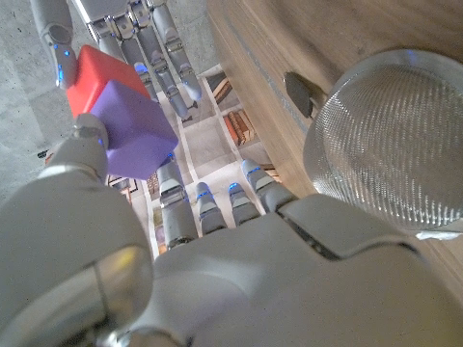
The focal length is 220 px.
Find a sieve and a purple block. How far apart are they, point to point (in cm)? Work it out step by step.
Sieve: at (410, 146), depth ≈ 13.5 cm
Purple block: at (131, 116), depth ≈ 12.2 cm
Gap in the image plane ≈ 17.1 cm
Depth gap = 13.5 − 12.2 = 1.3 cm
Straight-line distance = √(gap in the image plane² + depth gap²) = √(17.1² + 1.3²) = 17.1 cm
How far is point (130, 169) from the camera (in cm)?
13.7
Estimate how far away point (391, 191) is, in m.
0.147
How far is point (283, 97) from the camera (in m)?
0.377
